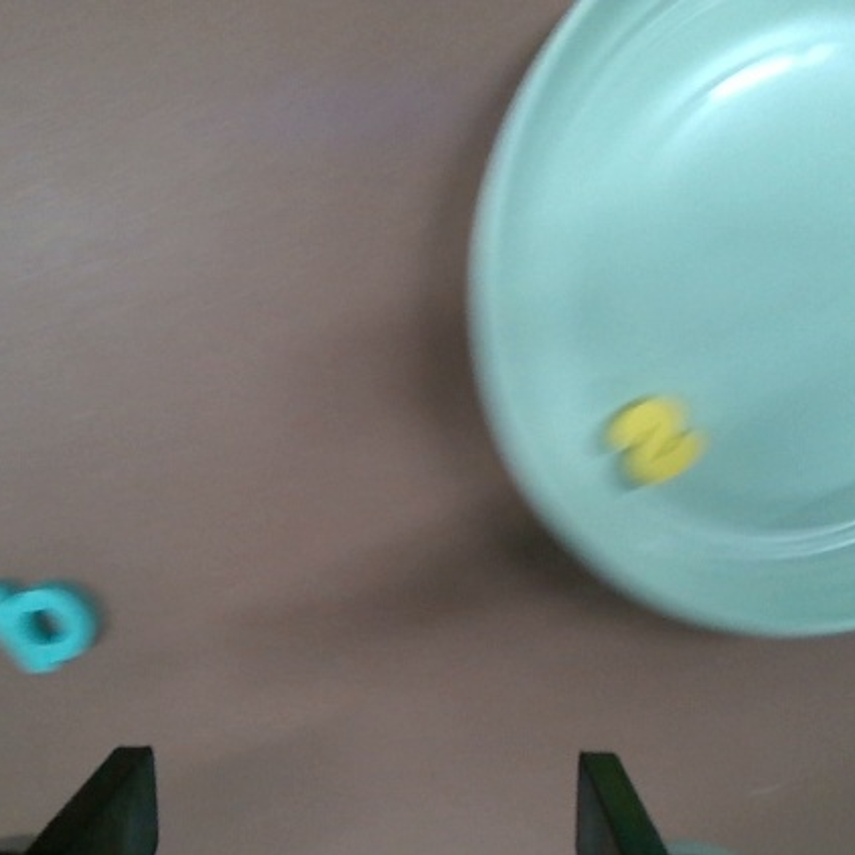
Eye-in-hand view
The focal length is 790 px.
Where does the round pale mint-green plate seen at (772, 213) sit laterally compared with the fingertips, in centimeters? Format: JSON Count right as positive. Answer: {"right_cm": 10.8}
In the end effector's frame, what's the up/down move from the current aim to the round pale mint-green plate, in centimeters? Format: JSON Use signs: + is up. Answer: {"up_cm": 12.9}
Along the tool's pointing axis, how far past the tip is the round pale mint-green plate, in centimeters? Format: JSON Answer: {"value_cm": 6.6}
